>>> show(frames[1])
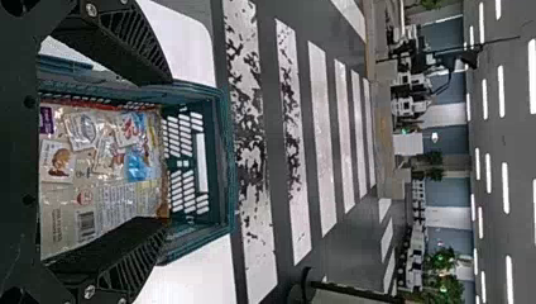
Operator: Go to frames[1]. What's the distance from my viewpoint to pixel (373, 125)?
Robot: 20.0 feet
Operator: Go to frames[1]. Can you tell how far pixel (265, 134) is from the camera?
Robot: 7.2 feet
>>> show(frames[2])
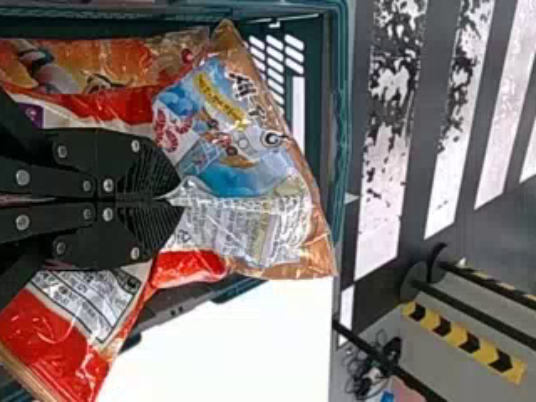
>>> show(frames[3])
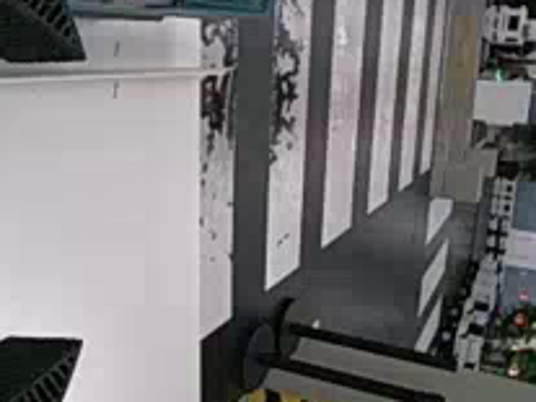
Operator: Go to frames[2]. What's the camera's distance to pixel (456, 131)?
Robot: 7.4 feet
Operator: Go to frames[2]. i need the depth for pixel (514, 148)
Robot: 9.8 feet
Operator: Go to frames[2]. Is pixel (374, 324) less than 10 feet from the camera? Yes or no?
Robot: Yes
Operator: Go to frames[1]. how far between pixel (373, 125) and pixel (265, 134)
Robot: 15.0 feet
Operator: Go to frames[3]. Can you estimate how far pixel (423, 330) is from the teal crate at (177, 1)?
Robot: 25.3 feet
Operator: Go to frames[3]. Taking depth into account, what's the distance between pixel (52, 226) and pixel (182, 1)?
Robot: 0.8 feet
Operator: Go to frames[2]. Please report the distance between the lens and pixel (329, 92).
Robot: 0.9 feet
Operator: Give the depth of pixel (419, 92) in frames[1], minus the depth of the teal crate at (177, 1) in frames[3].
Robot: 26.6 feet
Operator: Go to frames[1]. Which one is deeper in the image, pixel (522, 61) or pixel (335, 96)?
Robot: Pixel (522, 61)
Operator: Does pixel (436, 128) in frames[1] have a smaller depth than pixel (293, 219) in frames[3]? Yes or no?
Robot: No
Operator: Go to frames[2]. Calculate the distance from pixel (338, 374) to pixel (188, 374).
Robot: 6.9 feet
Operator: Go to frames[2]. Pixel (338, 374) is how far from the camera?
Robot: 7.5 feet
